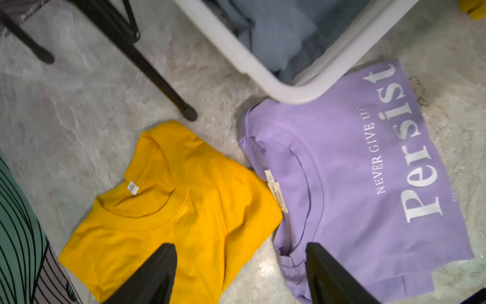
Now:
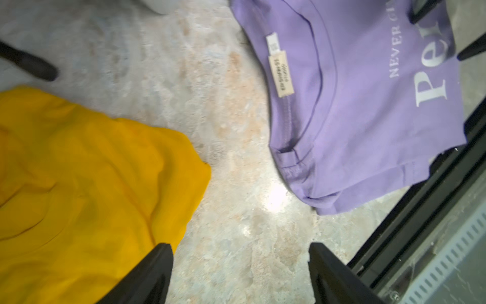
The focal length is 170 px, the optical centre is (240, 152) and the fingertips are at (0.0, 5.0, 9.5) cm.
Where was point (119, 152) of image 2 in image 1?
[225, 183]
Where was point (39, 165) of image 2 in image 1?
[170, 175]
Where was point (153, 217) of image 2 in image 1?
[230, 237]
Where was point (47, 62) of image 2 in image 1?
[194, 109]
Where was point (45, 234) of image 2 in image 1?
[155, 222]
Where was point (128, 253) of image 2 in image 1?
[205, 259]
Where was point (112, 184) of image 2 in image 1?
[213, 204]
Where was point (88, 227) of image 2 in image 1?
[185, 229]
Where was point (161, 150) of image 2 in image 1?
[252, 190]
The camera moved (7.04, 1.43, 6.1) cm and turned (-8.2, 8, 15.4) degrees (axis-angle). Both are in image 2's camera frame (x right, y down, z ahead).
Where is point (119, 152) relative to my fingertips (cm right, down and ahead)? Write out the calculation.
Same point in image 1: (225, 183)
Lens distortion: small
Corrected for the turn = (225, 183) rotated by (8.2, -8, -15.4) degrees = (207, 165)
Shift in x = 207 − 119 = 88 px
Pixels from centre = 207 − 240 = -33 px
Depth = (focal length × move right − pixels from centre × move ahead) / shift = (170 × 7.04 − (-33) × 6.1) / 88 = (1196.8 − (-201.3)) / 88 = 1398.1 / 88 = 15.9 cm
Right of the camera = (x − centre x) × depth / focal length = (119 − 240) × 15.9 / 170 = -11.3 cm
Down from the camera = (y − centre y) × depth / focal length = (152 − 152) × 15.9 / 170 = 0.0 cm
Offset = (right, down, depth) − fingertips = (-11.3, 0.0, 15.9) − (0.0, 5.0, 9.5) = (-11.3, -5.0, 6.4) cm
Would closing now pinch that exact spot? no
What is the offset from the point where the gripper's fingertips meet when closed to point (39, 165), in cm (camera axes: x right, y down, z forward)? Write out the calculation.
Same point in image 1: (170, 175)
Lens distortion: small
Corrected for the turn = (170, 175) rotated by (8.2, -8, -15.4) degrees = (148, 173)
Shift in x = 148 − 39 = 109 px
Pixels from centre = 148 − 240 = -92 px
Depth = (focal length × move right − pixels from centre × move ahead) / shift = (170 × 7.04 − (-92) × 6.1) / 109 = (1196.8 − (-561.2)) / 109 = 1758 / 109 = 16.1 cm
Right of the camera = (x − centre x) × depth / focal length = (39 − 240) × 16.1 / 170 = -19.0 cm
Down from the camera = (y − centre y) × depth / focal length = (165 − 152) × 16.1 / 170 = 1.2 cm
Offset = (right, down, depth) − fingertips = (-19.0, 1.2, 16.1) − (0.0, 5.0, 9.5) = (-19.0, -3.8, 6.6) cm
Would closing now pinch that exact spot? no
